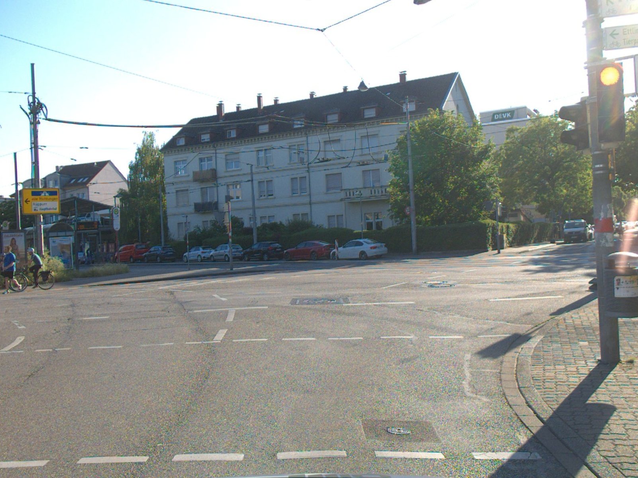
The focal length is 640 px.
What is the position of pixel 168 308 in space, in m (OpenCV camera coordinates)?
(-3.25, 1.43, 13.79)

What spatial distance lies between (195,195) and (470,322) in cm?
7114

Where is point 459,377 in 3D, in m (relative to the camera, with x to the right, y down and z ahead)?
(1.48, 1.39, 6.85)

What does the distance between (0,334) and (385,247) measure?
3534cm

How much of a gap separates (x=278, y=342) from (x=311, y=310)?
3436 millimetres

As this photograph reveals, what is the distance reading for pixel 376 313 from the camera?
11798 mm

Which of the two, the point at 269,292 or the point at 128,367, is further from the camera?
the point at 269,292

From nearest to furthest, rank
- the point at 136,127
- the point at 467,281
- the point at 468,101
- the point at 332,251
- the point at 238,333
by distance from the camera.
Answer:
the point at 238,333, the point at 467,281, the point at 136,127, the point at 332,251, the point at 468,101

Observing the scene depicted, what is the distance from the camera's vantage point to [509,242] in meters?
50.7

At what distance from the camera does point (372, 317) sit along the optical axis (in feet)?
37.3

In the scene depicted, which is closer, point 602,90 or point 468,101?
point 602,90

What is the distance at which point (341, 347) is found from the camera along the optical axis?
340 inches

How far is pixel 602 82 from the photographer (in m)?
6.93

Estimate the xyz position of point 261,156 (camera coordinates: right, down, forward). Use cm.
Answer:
(-675, -916, 7496)

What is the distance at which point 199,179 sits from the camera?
77743 millimetres

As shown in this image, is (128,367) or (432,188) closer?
(128,367)

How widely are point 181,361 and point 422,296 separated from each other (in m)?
7.50

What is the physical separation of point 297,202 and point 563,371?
66.1 metres

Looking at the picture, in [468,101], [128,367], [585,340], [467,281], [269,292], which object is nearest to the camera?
[128,367]

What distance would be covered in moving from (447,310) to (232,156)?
219 feet

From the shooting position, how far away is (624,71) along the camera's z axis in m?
6.83

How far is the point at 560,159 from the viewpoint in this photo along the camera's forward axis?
76235mm

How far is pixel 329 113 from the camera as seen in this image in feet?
232
